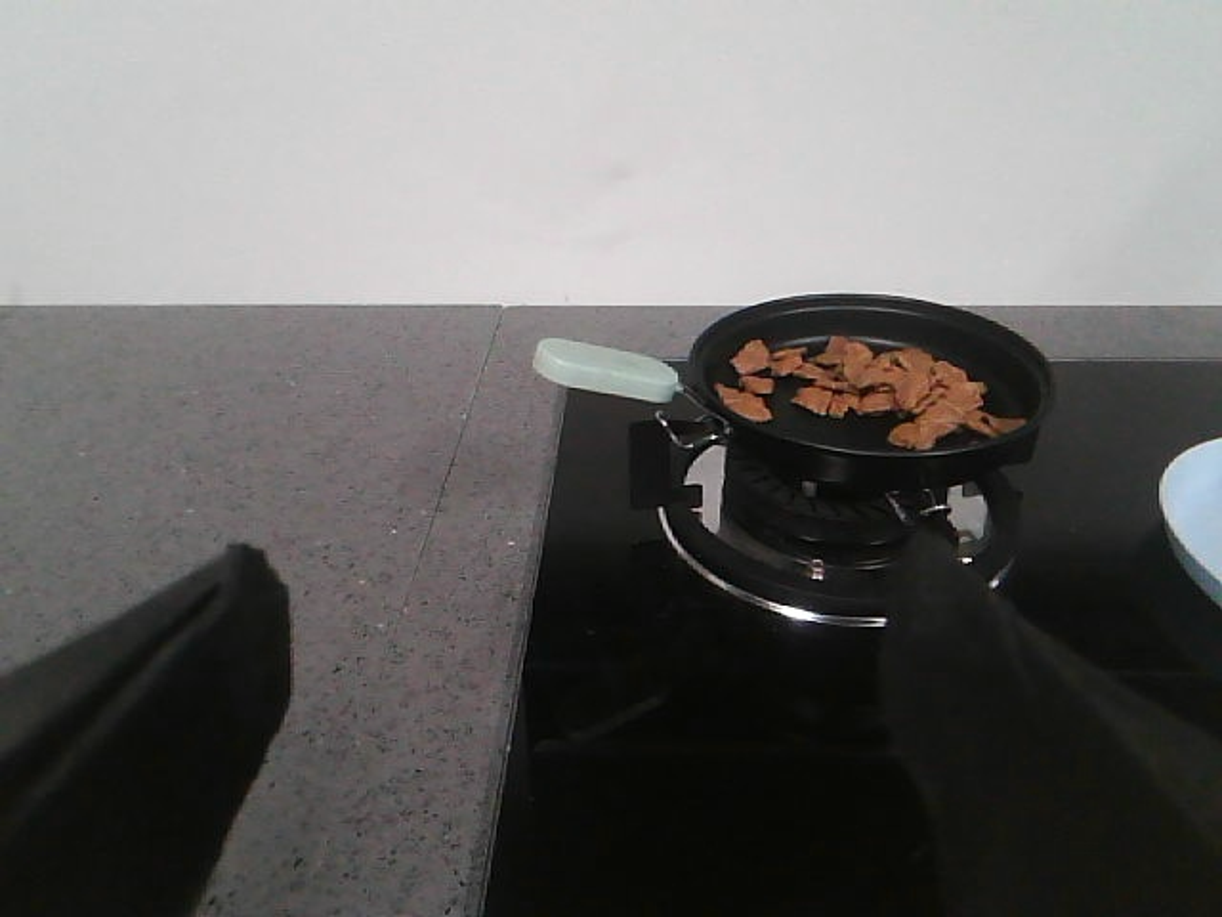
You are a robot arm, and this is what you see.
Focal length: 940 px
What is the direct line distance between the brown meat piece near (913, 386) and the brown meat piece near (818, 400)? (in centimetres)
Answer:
4.4
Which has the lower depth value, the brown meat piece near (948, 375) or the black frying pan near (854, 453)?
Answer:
black frying pan
